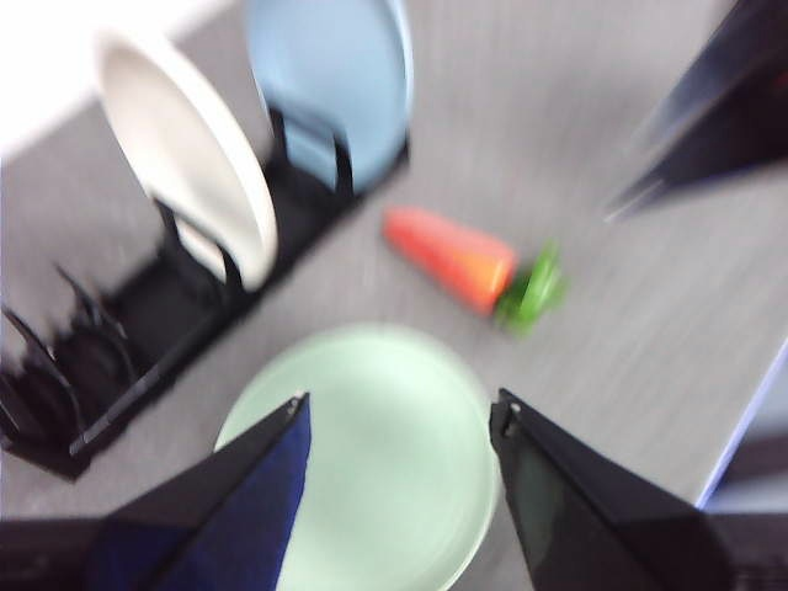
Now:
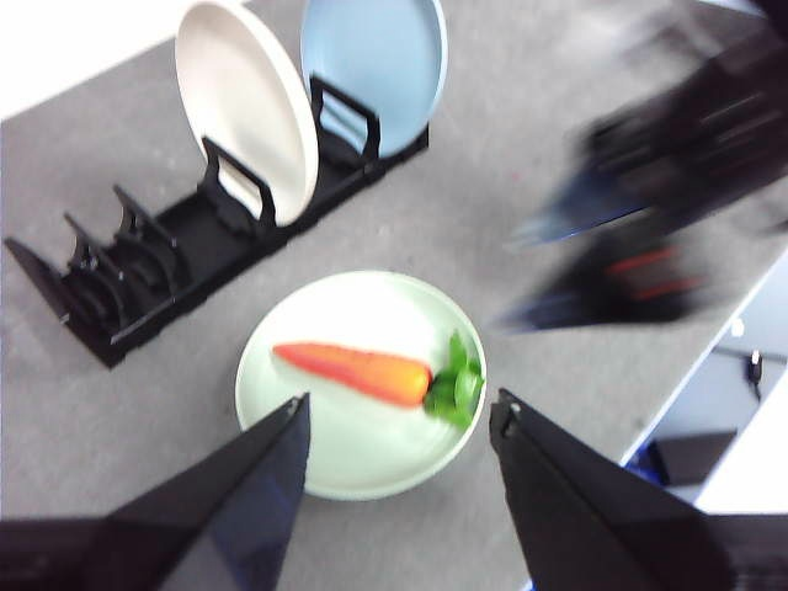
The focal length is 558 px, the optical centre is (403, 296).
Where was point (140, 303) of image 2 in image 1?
[100, 398]
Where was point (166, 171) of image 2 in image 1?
[125, 226]
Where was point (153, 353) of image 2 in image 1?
[120, 456]
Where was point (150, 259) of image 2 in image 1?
[107, 344]
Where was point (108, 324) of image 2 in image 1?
[65, 430]
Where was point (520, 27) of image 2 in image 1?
out of view
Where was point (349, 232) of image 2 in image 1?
[329, 277]
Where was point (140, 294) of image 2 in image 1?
[101, 387]
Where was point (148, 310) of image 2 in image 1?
[108, 406]
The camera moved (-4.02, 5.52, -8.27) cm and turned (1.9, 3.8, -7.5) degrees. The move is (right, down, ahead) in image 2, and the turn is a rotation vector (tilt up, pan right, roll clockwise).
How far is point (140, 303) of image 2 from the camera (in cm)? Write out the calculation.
In image 1: (100, 398)
Lens distortion: small
Without the rotation = (100, 398) rotated by (-1.9, -3.8, 7.5) degrees = (36, 377)
Parallax in x = 36 - 140 = -104 px
Pixels from centre = 36 - 403 = -367 px
Depth = (focal length * move right - pixels from centre * move ahead) / parallax = (558 * (-4.02) - (-367) * (-8.27)) / (-104) = (-2243.16 - 3035.09) / (-104) = -5278.25 / (-104) = 50.8 cm
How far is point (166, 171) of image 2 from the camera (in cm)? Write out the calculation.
In image 1: (125, 226)
Lens distortion: small
Without the rotation = (125, 226) rotated by (-1.9, -3.8, 7.5) degrees = (90, 203)
Parallax in x = 90 - 166 = -76 px
Pixels from centre = 90 - 403 = -313 px
Depth = (focal length * move right - pixels from centre * move ahead) / parallax = (558 * (-4.02) - (-313) * (-8.27)) / (-76) = (-2243.16 - 2588.51) / (-76) = -4831.67 / (-76) = 63.6 cm
